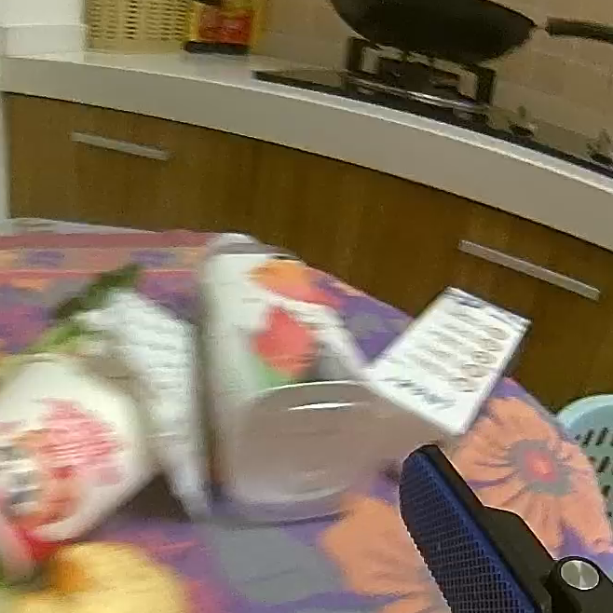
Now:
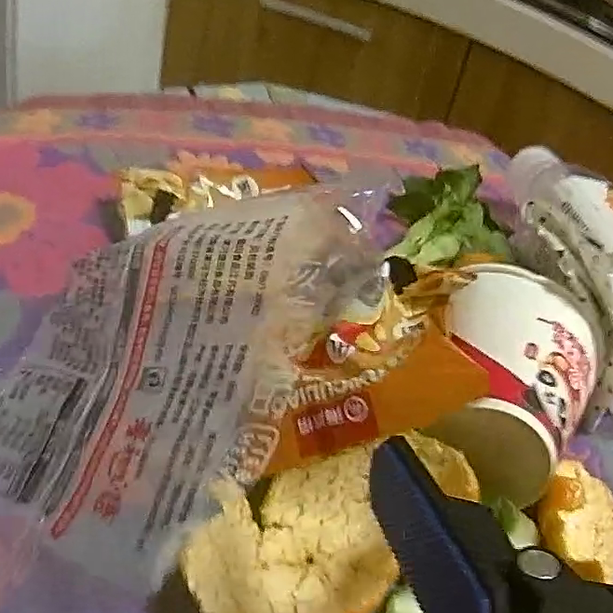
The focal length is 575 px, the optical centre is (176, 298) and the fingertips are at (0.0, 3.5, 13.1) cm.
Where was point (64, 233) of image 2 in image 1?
out of view
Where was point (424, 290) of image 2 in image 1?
out of view
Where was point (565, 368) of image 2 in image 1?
[50, 444]
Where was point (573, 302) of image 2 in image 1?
[102, 380]
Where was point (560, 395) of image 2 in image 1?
[22, 469]
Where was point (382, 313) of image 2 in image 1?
out of view
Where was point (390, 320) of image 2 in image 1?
out of view
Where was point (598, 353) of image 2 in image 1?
[151, 429]
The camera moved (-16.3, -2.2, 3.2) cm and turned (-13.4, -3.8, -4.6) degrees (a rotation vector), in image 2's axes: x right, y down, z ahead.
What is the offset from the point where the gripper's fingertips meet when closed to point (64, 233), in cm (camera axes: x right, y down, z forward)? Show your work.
In image 1: out of view, so can't triangulate
Depth ≈ 26.7 cm
Right of the camera = (x − centre x) × depth ÷ focal length = (64 − 176) × 26.7 ÷ 575 = -5.2 cm
Down from the camera = (y − centre y) × depth ÷ focal length = (233 − 298) × 26.7 ÷ 575 = -3.0 cm
Offset = (right, down, depth) − fingertips = (-5.2, -3.0, 26.7) − (0.0, 3.5, 13.1) = (-5.2, -6.5, 13.6) cm
Would closing now pinch that exact spot? no
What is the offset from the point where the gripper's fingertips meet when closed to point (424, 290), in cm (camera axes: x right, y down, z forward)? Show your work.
In image 1: out of view, so can't triangulate
Depth ≈ 19.4 cm
Right of the camera ≈ 8.9 cm
Down from the camera ≈ -0.3 cm
Offset = (right, down, depth) − fingertips = (8.9, -0.3, 19.4) − (0.0, 3.5, 13.1) = (8.9, -3.8, 6.3) cm
Would closing now pinch that exact spot? no
